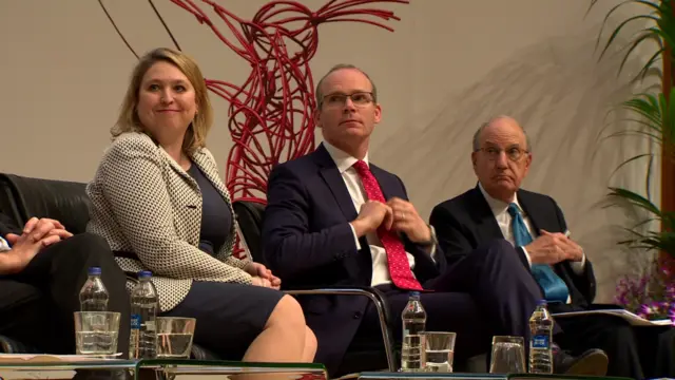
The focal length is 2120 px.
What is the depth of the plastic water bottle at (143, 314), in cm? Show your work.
Edges: (145, 270), (143, 358)
True size ≈ 21.7 cm
Size in pixels = √((145 − 143)² + (358 − 270)²) = 88 px
Distance from the camera = focal length × true size ÷ size in pixels = 2120 × 21.7 ÷ 88 = 522.8 cm
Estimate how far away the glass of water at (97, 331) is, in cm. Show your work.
Edges: (74, 333), (119, 333)
True size ≈ 9.8 cm
Size in pixels = 119 − 74 = 45 px
Distance from the camera = focal length × true size ÷ size in pixels = 2120 × 9.8 ÷ 45 = 461.7 cm
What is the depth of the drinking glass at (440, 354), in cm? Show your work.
Edges: (438, 331), (438, 372)
True size ≈ 10.5 cm
Size in pixels = 372 − 331 = 41 px
Distance from the camera = focal length × true size ÷ size in pixels = 2120 × 10.5 ÷ 41 = 542.9 cm
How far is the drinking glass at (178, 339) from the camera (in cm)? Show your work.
Edges: (175, 316), (175, 358)
True size ≈ 9.5 cm
Size in pixels = 358 − 316 = 42 px
Distance from the camera = focal length × true size ÷ size in pixels = 2120 × 9.5 ÷ 42 = 479.5 cm
